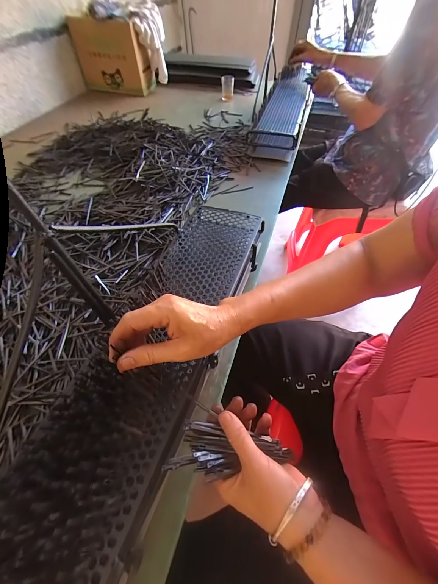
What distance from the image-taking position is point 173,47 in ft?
6.633

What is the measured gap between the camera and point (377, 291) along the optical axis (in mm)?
317

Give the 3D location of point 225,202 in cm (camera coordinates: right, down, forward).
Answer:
(1.8, -24.9, 67.7)

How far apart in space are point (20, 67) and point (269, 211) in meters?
1.192

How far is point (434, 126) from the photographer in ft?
2.128

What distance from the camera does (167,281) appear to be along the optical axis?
39.9 cm

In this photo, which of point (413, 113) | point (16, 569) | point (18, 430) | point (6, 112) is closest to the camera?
point (16, 569)

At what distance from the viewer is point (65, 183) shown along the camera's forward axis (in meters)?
0.740

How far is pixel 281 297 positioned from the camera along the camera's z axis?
28.1 cm

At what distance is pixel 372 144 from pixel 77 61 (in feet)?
4.540

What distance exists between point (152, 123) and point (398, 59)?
726 mm

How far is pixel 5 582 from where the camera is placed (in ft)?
0.607

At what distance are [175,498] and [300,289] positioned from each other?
0.990ft

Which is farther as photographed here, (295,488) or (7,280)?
(7,280)

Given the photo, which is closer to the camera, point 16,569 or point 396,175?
point 16,569

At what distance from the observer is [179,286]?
39.1cm

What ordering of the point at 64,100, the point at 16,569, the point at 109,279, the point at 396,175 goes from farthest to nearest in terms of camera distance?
the point at 64,100 > the point at 396,175 > the point at 109,279 > the point at 16,569

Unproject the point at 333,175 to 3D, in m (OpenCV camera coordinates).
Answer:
(0.378, -0.385, 0.804)

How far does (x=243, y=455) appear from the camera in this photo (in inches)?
9.35

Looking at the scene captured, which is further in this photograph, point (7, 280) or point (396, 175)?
point (396, 175)

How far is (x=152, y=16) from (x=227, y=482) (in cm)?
159.7

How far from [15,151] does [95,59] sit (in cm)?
67.8

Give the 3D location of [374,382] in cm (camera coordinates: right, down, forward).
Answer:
(17.2, 10.0, 26.9)
